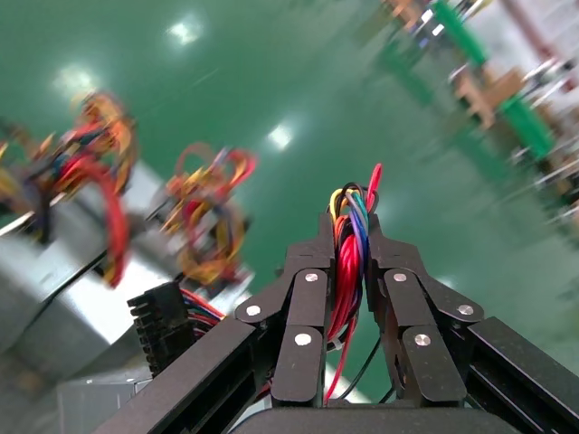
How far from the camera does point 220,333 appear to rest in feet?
0.301

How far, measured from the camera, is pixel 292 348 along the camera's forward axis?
3.36 inches

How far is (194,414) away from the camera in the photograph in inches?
3.17

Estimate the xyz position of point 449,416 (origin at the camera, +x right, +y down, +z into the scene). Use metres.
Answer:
(0.026, 0.032, 0.061)

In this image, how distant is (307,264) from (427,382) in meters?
0.054

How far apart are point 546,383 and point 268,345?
0.062 metres

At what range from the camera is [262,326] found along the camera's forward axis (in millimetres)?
96

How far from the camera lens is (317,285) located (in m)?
0.107

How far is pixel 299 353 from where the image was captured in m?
0.084

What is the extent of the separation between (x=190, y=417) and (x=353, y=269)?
0.231ft

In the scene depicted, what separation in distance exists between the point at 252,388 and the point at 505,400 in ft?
0.190

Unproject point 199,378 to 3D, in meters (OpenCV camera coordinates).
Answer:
(-0.018, 0.032, 0.079)

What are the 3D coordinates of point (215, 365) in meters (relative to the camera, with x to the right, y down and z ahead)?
(-0.015, 0.031, 0.082)

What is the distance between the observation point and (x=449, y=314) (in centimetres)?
9.4

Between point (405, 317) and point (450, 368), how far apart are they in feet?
0.057

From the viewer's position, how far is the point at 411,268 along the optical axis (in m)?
0.114

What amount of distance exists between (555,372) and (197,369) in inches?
2.84

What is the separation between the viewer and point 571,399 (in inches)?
2.66
